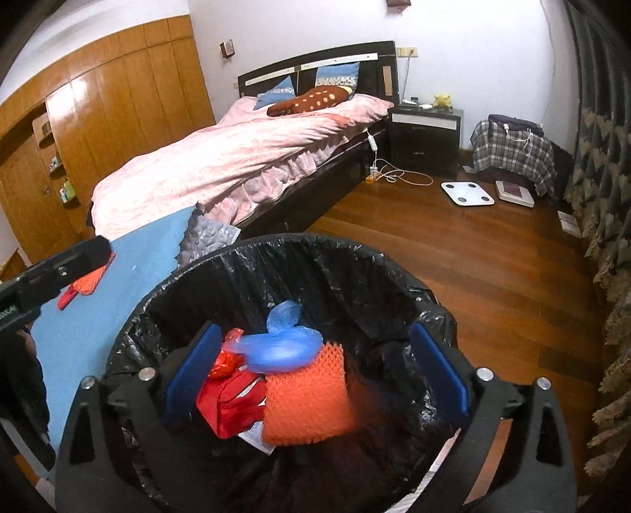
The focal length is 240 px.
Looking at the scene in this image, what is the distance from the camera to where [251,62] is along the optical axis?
203.1 cm

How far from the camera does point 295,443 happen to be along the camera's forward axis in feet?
0.603

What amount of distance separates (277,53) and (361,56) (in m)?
1.000

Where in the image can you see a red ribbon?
(85, 282)

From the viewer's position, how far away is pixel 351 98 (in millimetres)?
1516

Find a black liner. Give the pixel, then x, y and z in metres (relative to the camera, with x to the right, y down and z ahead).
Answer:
(276,253), at (-0.050, -0.007, 0.302)

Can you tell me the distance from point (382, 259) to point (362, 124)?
138.5 centimetres

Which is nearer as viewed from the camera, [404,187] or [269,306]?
[269,306]

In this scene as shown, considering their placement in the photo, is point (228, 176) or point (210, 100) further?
point (210, 100)

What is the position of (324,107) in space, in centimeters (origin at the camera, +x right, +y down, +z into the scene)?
(5.3, -98.8, 135.6)

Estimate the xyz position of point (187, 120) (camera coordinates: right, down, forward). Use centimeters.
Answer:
(-184.4, -197.7, 268.7)

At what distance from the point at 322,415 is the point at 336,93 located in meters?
1.795

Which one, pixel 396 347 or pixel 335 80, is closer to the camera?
pixel 396 347

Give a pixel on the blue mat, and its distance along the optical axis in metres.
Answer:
(150,253), 0.383 metres

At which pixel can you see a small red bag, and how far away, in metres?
[227, 359], 0.286 metres

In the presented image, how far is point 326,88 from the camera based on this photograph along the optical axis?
1.437 metres

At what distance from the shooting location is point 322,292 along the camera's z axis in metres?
0.299

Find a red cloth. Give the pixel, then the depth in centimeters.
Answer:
(229, 403), 24.9 centimeters

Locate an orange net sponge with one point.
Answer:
[308, 403]

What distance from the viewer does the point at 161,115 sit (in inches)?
91.97

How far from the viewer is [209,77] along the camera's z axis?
249.3 centimetres

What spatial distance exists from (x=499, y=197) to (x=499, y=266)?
0.683 meters

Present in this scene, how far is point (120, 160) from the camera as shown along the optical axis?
2117 mm
